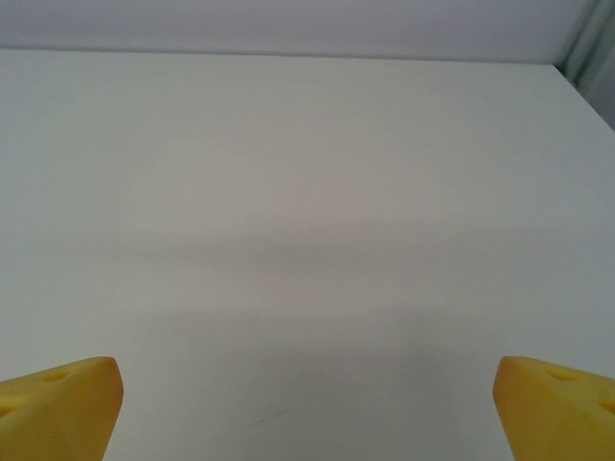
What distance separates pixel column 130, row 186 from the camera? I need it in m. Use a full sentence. From the viewpoint of this photo, pixel column 130, row 186 is 0.275m away.
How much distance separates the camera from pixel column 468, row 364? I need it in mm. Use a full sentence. Seen from the camera, pixel column 468, row 364 lies at a depth of 189mm.
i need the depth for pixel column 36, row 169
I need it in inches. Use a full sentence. The camera sees pixel column 36, row 169 at a depth of 11.3in.
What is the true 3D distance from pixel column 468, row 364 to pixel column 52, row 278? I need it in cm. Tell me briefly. Straight-line distance, pixel column 468, row 364 to pixel column 52, row 278: 23.8cm.
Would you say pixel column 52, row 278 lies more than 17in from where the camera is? nope
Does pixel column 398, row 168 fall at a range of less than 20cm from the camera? nope
